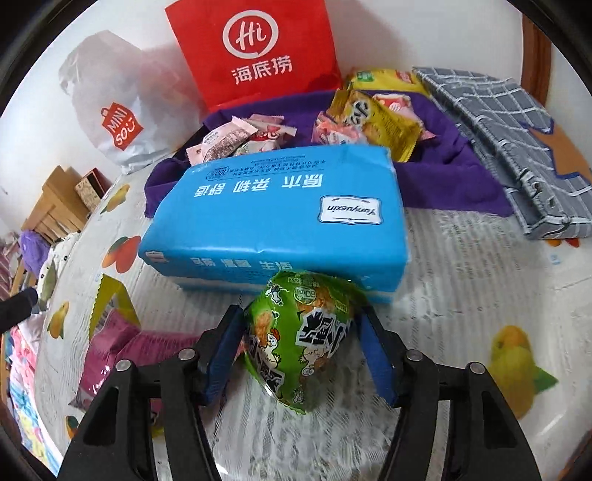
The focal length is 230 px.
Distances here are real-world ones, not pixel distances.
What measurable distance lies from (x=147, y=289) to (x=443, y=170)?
26.3 centimetres

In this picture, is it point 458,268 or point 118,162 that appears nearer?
point 458,268

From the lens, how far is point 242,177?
0.124m

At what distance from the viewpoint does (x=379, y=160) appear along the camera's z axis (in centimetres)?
11.4

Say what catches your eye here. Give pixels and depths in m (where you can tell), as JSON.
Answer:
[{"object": "grey checked folded cloth", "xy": [518, 140]}, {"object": "purple cloth tray", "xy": [455, 173], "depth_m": 0.132}, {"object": "white plastic bag", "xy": [110, 103]}, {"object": "blue tissue pack", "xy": [281, 214], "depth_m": 0.103}, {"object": "green snack packet", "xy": [302, 333], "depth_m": 0.085}, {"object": "red paper bag", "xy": [258, 51]}]

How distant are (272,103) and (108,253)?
0.318 meters

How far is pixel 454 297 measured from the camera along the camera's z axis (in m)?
0.118

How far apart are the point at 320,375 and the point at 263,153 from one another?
13.8 cm

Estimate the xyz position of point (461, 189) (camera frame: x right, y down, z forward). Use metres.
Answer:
(0.124, -0.048, 0.139)

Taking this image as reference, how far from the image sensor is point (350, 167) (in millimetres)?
112

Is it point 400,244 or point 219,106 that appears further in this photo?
point 219,106

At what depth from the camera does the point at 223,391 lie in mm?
113

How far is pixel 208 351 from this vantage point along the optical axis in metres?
0.076

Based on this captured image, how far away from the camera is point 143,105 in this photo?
0.249 metres

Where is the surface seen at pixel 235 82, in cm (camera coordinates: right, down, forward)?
(-10.1, -26.5, 27.4)

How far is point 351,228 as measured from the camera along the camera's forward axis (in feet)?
0.302

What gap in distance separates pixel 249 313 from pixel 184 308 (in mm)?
85

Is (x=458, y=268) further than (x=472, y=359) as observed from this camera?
Yes
